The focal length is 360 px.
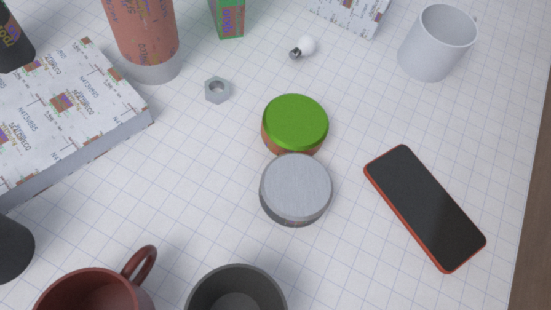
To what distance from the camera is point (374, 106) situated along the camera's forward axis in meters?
0.519

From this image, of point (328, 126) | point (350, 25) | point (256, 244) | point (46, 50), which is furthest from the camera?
point (350, 25)

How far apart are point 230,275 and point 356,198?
190 millimetres

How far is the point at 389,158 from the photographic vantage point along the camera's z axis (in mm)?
473

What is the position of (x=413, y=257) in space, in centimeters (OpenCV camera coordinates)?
(16.2, 12.0, 42.5)

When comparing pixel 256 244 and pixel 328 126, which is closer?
pixel 256 244

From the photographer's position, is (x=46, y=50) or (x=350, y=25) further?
(x=350, y=25)

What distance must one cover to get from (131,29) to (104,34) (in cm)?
14.9

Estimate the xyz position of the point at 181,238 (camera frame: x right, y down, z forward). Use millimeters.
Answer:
(-104, 93, 403)

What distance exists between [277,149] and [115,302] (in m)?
0.239

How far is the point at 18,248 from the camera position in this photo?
0.350 meters

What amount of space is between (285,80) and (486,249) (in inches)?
13.33

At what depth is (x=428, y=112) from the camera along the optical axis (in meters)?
0.525

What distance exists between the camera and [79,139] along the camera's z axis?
0.404 meters

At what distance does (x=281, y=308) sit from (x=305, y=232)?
11.8 centimetres

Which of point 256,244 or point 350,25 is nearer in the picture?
point 256,244

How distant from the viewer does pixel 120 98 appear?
17.09 inches

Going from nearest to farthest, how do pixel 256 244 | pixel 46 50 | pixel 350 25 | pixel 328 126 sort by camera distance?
pixel 256 244
pixel 328 126
pixel 46 50
pixel 350 25

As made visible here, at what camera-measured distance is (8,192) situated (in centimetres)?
37.4

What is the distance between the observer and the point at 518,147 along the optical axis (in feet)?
1.692

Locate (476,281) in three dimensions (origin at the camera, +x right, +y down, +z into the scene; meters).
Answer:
(0.234, 0.147, 0.421)

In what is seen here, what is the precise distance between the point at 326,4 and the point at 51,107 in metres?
0.410

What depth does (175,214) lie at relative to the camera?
415 millimetres
